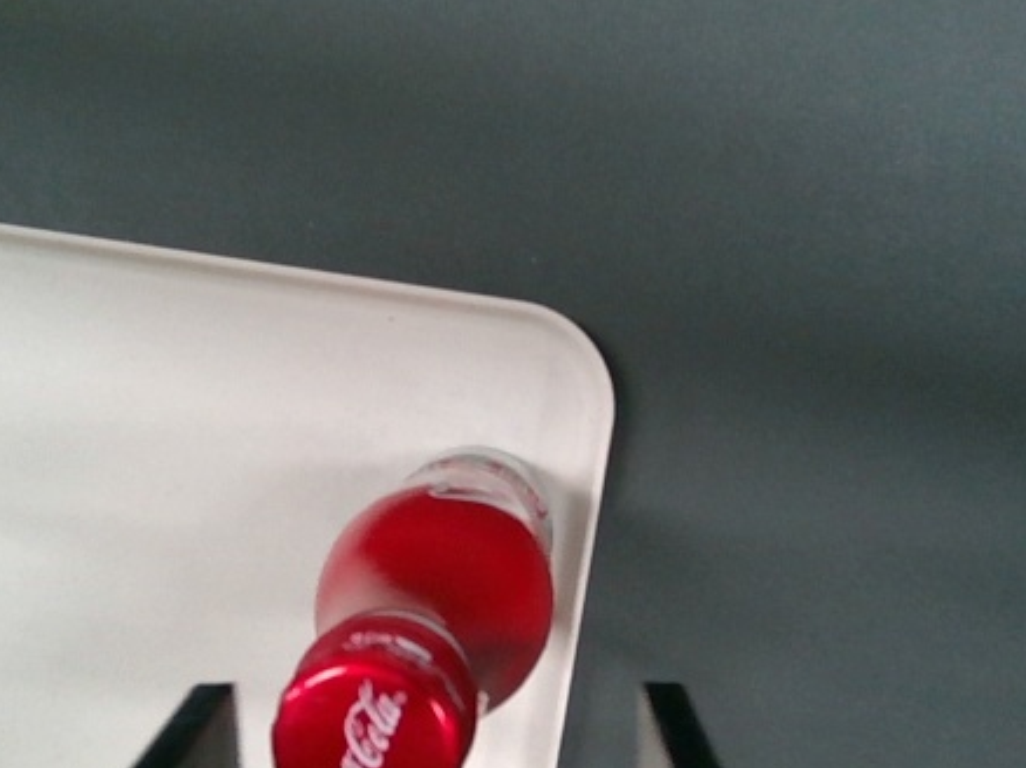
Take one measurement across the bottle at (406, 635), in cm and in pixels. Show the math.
True size ≈ 4.2 cm
Opposite edges: (321, 579), (503, 699)
Size in the image = √((503 − 321)² + (699 − 579)²) = 218 px
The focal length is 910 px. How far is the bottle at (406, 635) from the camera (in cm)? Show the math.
Distance from the camera = focal length × true size / size in the image = 910 × 4.2 / 218 = 17.5 cm
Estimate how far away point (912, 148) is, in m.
0.295
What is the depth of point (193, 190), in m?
0.304
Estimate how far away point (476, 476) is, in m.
0.208
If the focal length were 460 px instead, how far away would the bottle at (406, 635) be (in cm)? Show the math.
Distance from the camera = focal length × true size / size in the image = 460 × 4.2 / 218 = 8.9 cm
